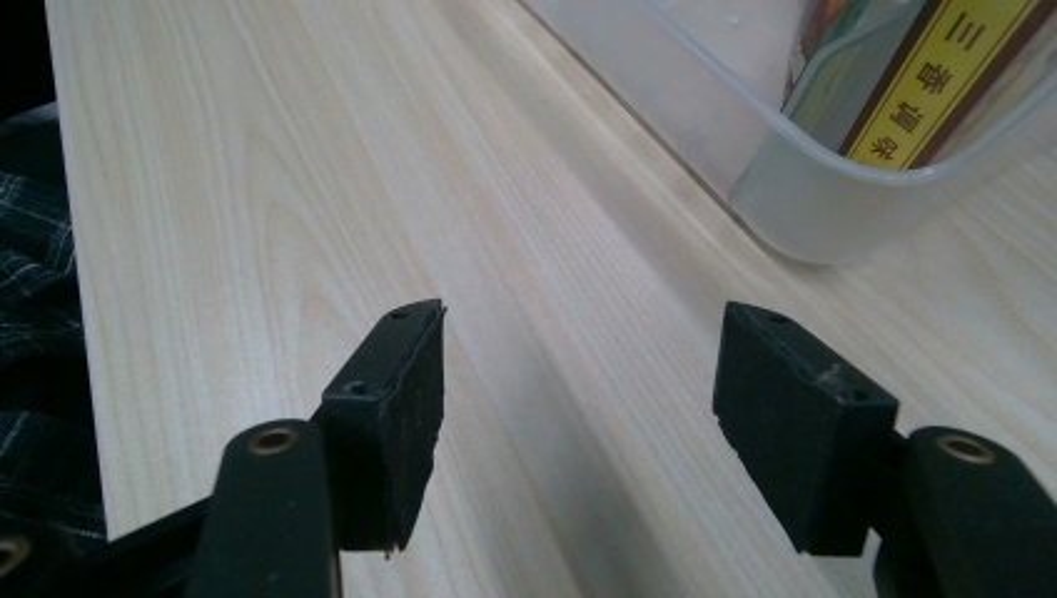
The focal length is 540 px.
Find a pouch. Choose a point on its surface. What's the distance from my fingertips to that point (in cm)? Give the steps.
Where the fingertips would meet: pixel (570, 330), depth: about 11.2 cm
Pouch: pixel (961, 75), depth: about 12.3 cm
Forward = object depth - fingertip depth = 12.3 - 11.2 = 1.1 cm
Right of the fingertips: about 9.1 cm
Down from the fingertips: about -5.8 cm
Distance = sqrt(forward^2 + right^2 + down^2) = sqrt(1.1^2 + 9.1^2 + (-5.8)^2) = 10.8 cm
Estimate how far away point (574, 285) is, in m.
0.167
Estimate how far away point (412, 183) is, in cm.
19.1
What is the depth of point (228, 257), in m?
0.182
